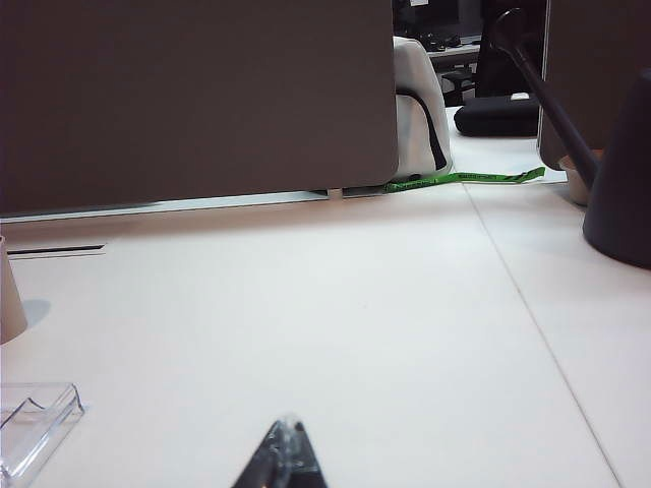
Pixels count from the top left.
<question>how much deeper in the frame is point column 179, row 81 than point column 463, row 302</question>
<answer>In this image, point column 179, row 81 is behind point column 463, row 302 by roughly 226 mm.</answer>
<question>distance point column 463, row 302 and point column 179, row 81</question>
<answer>A string stretched from point column 463, row 302 to point column 179, row 81 would measure 495 mm.</answer>
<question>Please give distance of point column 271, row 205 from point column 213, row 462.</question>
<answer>Point column 271, row 205 and point column 213, row 462 sit about 480 mm from each other.</answer>
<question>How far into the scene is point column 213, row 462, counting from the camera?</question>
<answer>From the lens, point column 213, row 462 is about 297 mm away.</answer>
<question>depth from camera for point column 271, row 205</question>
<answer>Point column 271, row 205 lies at roughly 734 mm from the camera.</answer>
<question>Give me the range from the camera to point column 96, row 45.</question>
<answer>From where the picture was taken, point column 96, row 45 is about 645 mm away.</answer>
